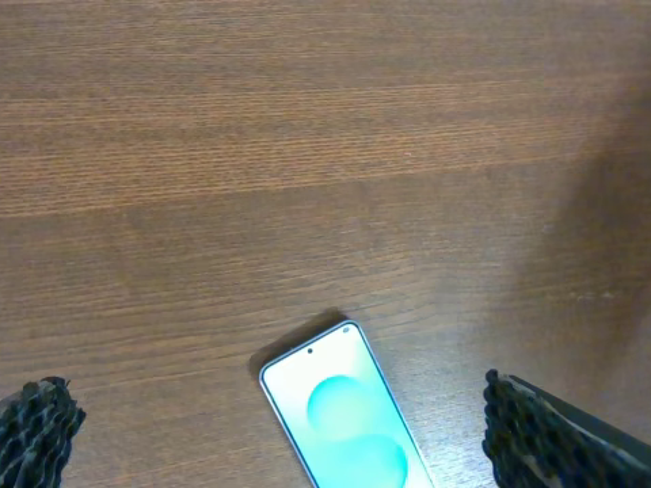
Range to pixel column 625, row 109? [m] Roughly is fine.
0.35

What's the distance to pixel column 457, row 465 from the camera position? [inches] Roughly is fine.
12

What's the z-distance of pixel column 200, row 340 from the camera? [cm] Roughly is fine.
26

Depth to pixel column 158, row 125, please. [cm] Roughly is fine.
25

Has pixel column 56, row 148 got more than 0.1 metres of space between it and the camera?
yes

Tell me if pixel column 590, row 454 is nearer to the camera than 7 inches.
yes

